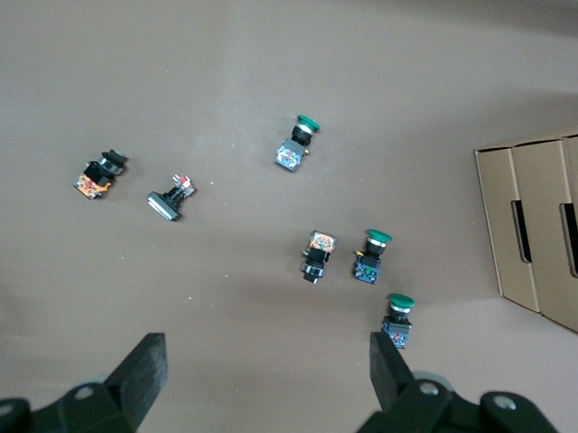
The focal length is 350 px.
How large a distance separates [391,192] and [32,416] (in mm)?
503

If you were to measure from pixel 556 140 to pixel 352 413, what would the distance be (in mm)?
488

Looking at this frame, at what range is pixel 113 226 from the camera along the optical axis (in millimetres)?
533

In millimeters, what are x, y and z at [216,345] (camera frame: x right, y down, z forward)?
(-119, 204, 554)

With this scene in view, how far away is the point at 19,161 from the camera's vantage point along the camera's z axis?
1.707 ft

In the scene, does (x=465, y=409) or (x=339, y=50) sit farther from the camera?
(x=339, y=50)

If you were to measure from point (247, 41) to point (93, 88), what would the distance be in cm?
23.9

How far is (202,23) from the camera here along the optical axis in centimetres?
51.0

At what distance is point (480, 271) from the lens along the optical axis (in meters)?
0.554

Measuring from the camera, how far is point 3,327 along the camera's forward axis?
0.543 meters

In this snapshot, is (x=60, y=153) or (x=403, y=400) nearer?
(x=403, y=400)

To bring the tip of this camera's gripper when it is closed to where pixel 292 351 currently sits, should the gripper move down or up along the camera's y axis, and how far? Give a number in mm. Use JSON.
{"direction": "down", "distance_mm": 154}

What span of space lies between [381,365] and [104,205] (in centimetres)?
51.6

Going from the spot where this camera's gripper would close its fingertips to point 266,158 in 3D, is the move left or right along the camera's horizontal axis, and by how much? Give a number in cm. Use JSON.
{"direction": "left", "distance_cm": 2.6}

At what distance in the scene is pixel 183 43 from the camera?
1.679ft

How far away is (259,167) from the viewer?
0.530m

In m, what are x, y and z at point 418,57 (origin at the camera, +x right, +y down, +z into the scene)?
(0.191, -0.242, 0.522)

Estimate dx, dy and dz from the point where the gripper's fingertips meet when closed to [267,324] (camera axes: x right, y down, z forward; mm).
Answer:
(-27, 109, 389)

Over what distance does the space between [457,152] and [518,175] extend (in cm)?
10.4

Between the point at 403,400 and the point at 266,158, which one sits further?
the point at 266,158

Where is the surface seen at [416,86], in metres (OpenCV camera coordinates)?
(0.190, -0.200, 0.525)

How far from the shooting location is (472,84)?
527mm

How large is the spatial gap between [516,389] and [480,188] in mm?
340

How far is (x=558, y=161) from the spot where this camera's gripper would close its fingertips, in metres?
0.397

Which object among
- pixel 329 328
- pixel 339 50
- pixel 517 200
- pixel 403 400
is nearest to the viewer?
pixel 403 400

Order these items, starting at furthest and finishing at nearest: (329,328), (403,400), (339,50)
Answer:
1. (329,328)
2. (339,50)
3. (403,400)

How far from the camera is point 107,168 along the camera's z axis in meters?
0.498
